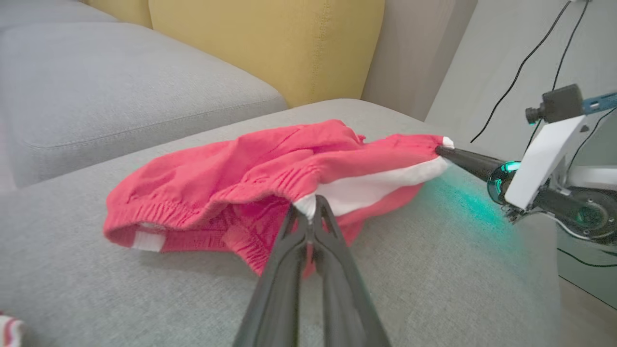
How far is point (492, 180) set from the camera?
243 millimetres

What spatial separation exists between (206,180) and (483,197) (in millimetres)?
352

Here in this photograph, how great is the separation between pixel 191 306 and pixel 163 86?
1.630 ft

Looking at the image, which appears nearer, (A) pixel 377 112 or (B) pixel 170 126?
(B) pixel 170 126

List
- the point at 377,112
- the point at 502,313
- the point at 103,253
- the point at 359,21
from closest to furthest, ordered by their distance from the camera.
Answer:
1. the point at 103,253
2. the point at 502,313
3. the point at 377,112
4. the point at 359,21

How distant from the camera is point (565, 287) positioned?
0.24m

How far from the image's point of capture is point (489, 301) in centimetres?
20.2

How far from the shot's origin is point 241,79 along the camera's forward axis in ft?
2.02

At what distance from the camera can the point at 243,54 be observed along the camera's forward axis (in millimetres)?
752

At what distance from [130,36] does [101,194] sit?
2.859 feet

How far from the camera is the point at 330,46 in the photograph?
606mm

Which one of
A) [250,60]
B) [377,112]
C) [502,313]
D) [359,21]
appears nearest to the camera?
[502,313]

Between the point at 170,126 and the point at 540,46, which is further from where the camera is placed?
the point at 540,46

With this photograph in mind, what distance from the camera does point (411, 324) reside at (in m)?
0.17

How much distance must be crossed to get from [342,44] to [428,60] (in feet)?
0.92

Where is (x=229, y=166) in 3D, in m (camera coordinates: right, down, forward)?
(-0.059, -0.013, 0.176)

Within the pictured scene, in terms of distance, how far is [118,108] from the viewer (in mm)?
408

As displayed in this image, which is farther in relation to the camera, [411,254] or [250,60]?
[250,60]

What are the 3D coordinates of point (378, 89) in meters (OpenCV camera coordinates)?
(0.248, -0.338, 0.833)

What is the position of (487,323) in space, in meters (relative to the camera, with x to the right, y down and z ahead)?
(0.146, 0.114, 0.186)

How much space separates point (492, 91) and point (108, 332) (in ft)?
3.62

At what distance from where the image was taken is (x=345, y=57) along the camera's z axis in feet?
2.16

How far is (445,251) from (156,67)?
2.238 feet
